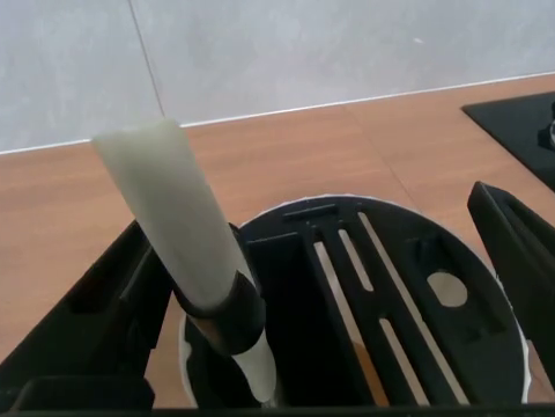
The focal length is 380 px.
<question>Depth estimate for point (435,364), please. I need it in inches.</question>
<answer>5.7 inches.</answer>
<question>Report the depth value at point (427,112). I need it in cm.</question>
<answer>I'd say 60.7 centimeters.</answer>
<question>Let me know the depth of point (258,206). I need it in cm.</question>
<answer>I'd say 48.6 centimeters.</answer>
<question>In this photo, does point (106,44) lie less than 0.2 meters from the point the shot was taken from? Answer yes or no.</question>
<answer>No</answer>
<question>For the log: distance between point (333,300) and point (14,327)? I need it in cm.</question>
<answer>I'd say 35.9 centimeters.</answer>
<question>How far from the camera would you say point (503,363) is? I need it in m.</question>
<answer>Maybe 0.140 meters.</answer>
